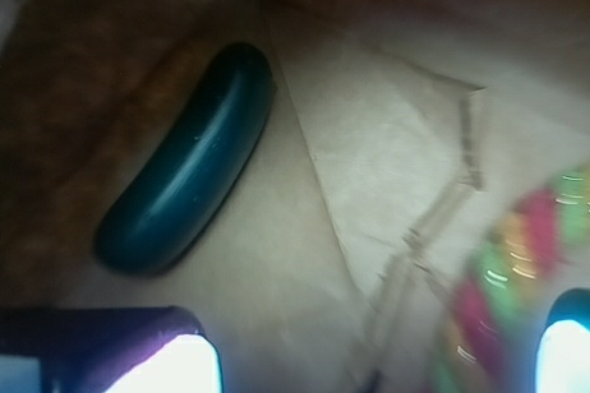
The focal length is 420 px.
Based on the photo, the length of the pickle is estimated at 75mm.
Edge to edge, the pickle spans 23mm.
